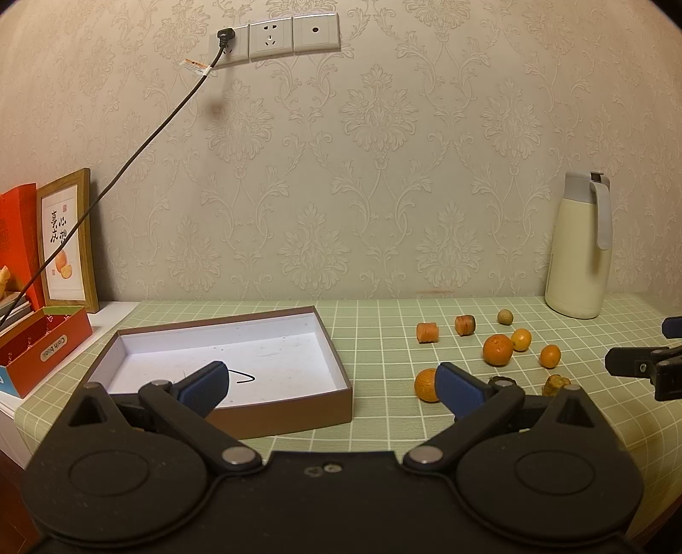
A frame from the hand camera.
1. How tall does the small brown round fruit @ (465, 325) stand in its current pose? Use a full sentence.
As it sits, the small brown round fruit @ (465, 325) is 2.9cm tall.
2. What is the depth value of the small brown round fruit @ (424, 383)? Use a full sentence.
In this image, the depth of the small brown round fruit @ (424, 383) is roughly 32.9cm.
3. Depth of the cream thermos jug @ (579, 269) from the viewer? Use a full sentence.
The image puts the cream thermos jug @ (579, 269) at a depth of 44.9cm.
